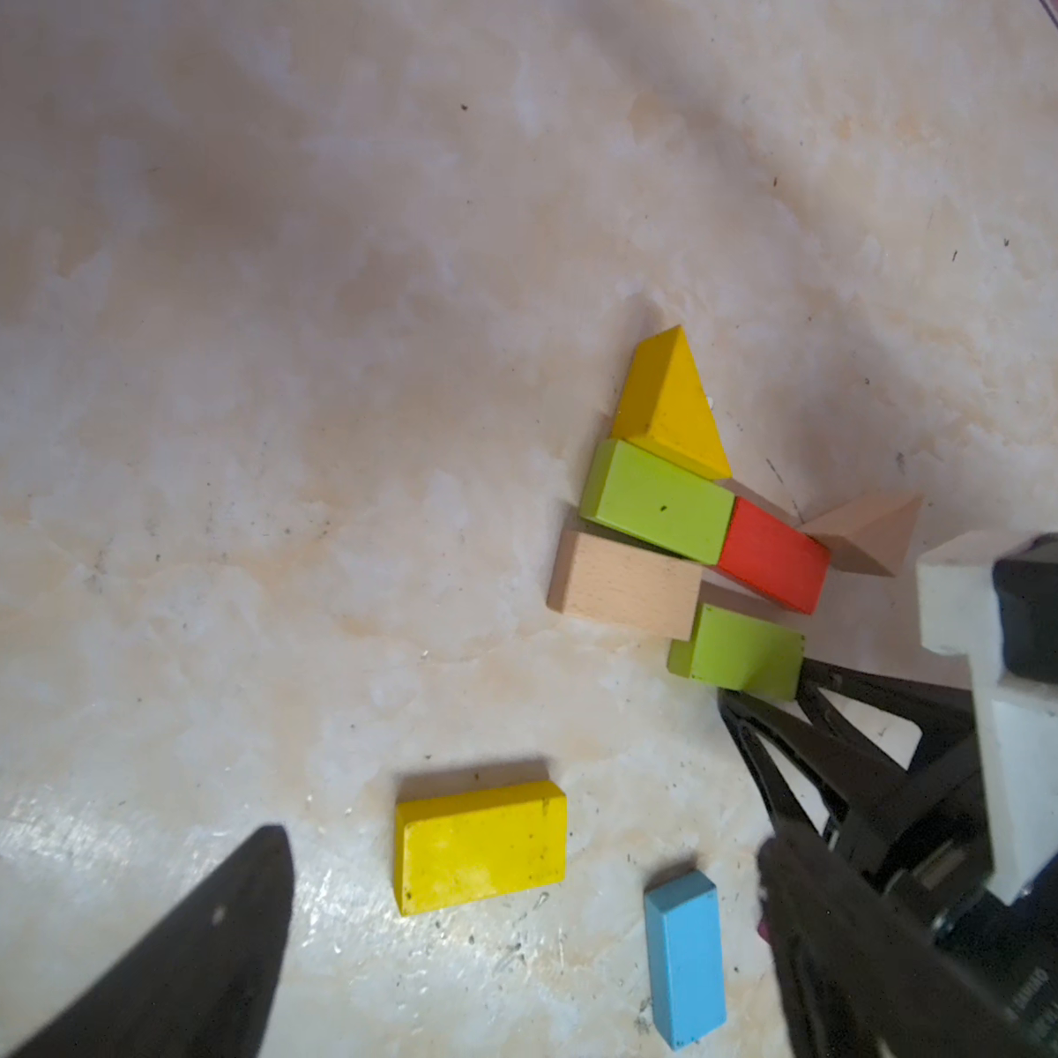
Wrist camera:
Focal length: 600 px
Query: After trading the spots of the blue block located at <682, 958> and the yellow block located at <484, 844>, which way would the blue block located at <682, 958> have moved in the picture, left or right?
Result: left
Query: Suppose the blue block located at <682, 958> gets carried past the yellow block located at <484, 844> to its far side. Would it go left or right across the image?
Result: left
